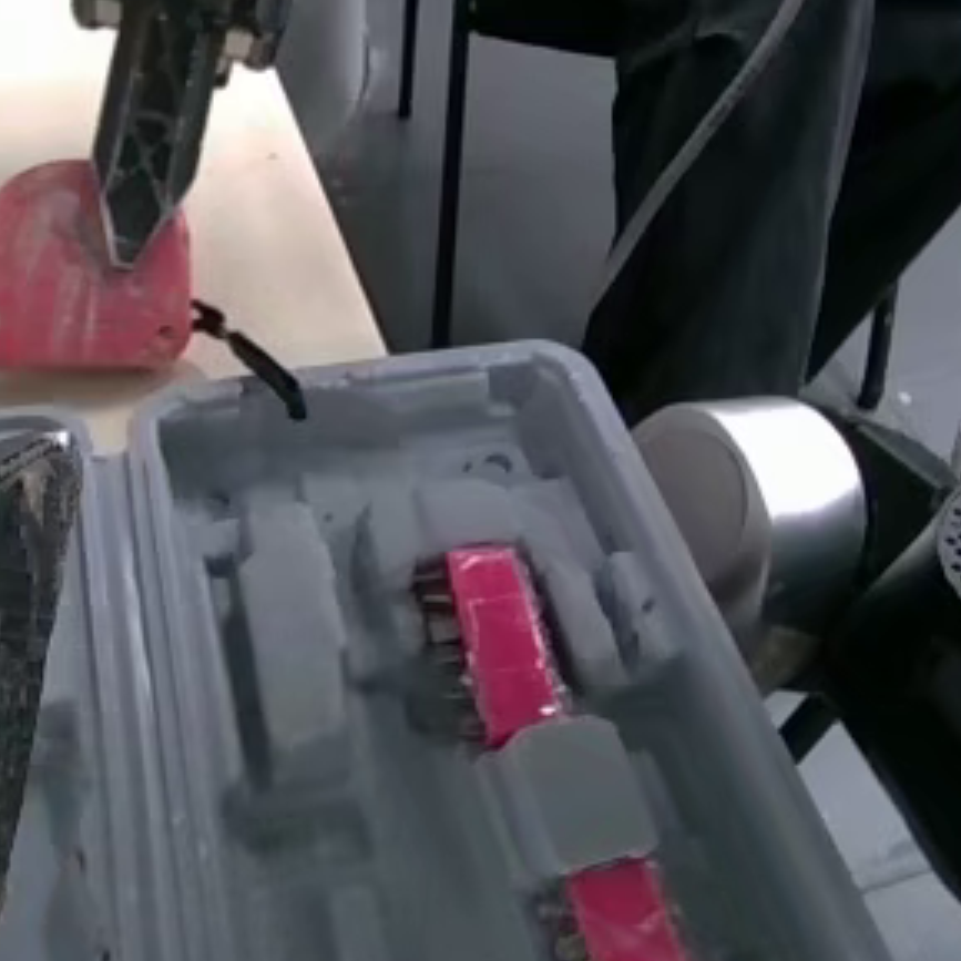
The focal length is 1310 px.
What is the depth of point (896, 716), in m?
0.349
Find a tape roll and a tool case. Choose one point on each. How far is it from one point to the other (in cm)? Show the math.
Tape roll: pixel (756, 480), depth ~ 39.9 cm
Tool case: pixel (277, 922), depth ~ 23.0 cm
Difference across the image ~ 14.3 cm
Depth difference = 39.9 - 23.0 = 16.9 cm
Distance = sqrt(difference across the image**2 + depth difference**2) = sqrt(14.3**2 + 16.9**2) = 22.1 cm
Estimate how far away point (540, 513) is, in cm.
29.8
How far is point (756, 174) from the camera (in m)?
0.909
